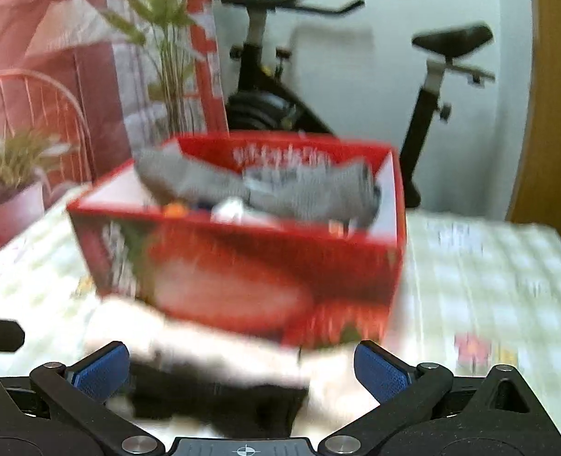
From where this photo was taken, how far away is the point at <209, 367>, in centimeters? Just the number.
24.8

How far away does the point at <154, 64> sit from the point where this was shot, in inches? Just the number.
31.3

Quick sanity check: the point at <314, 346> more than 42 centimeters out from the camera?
No

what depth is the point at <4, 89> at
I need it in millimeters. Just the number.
462

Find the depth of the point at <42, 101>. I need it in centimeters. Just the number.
54.9

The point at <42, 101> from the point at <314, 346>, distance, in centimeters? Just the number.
67.9

